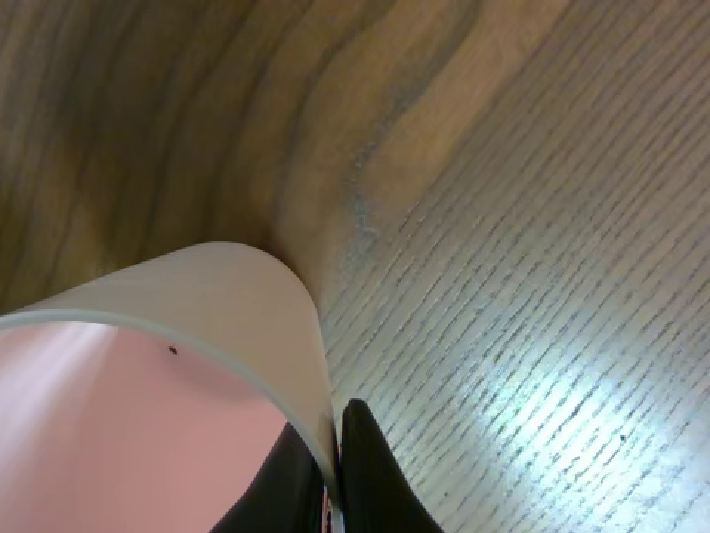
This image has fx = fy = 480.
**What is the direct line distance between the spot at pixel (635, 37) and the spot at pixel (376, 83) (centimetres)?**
~6.8 centimetres

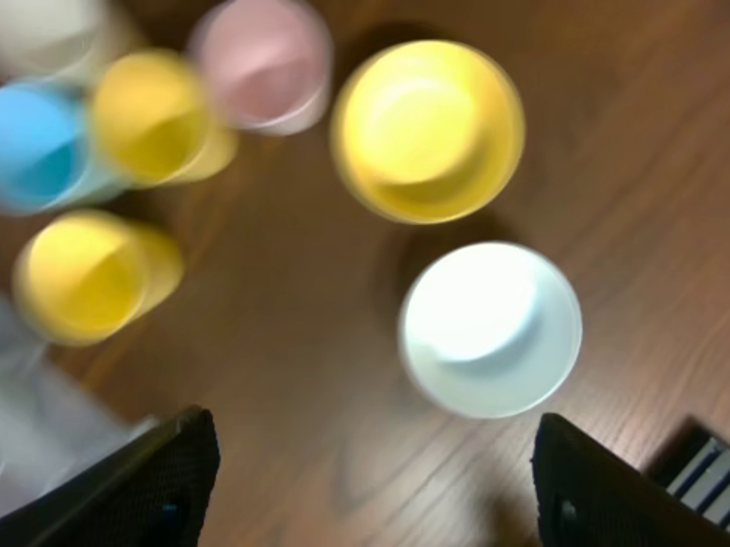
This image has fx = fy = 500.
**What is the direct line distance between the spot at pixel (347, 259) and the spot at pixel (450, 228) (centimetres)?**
~8.2 centimetres

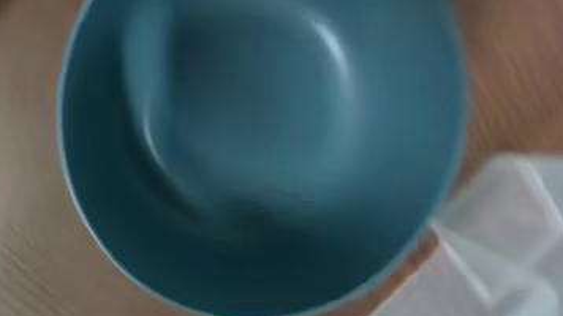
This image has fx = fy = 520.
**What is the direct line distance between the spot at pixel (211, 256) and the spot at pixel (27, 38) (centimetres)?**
~13.2 centimetres

